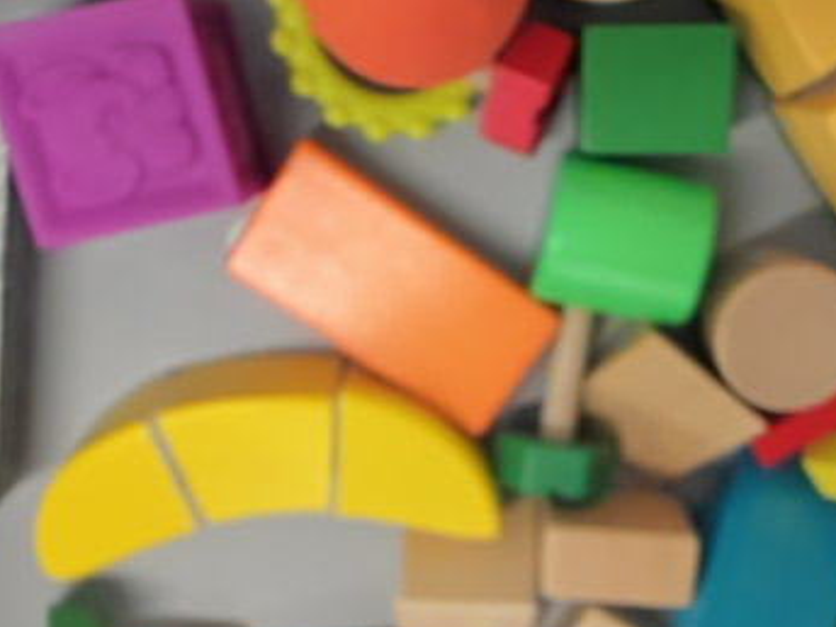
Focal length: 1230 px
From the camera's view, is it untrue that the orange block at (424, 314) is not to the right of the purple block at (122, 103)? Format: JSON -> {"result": "yes"}
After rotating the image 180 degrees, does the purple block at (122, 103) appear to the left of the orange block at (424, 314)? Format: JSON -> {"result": "no"}
